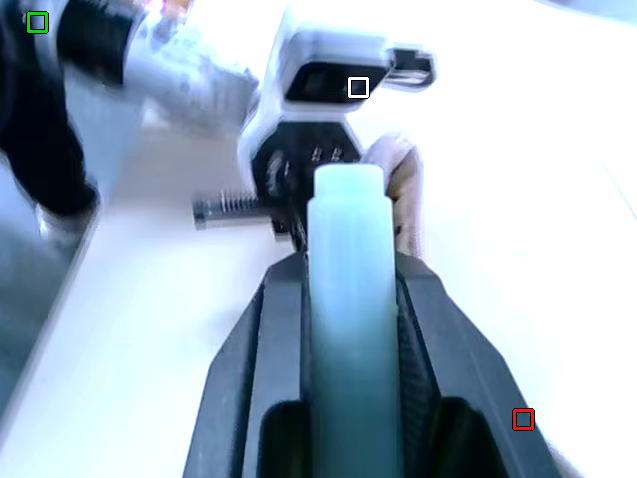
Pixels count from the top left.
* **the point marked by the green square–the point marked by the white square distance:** 204 mm.
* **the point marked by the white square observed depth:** 196 mm.
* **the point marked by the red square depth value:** 59 mm.
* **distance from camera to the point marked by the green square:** 252 mm.
